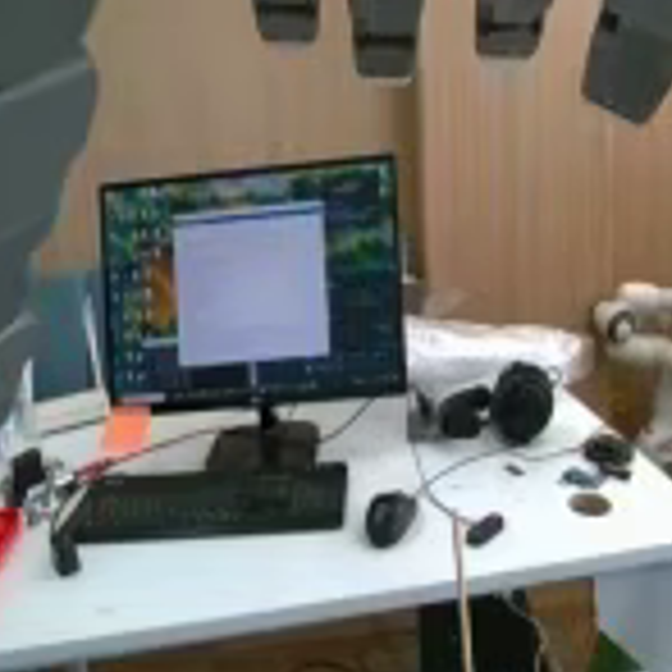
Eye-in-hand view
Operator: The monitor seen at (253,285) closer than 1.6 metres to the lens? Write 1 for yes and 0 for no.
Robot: 1
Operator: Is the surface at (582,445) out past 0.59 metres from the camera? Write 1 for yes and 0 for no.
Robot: 1
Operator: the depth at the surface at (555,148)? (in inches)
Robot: ~104.8 inches.
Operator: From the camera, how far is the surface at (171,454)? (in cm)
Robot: ~119.0 centimetres.
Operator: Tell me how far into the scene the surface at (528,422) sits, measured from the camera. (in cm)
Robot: ~109.1 centimetres.
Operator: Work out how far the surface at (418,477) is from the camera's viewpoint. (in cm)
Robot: ~104.2 centimetres.
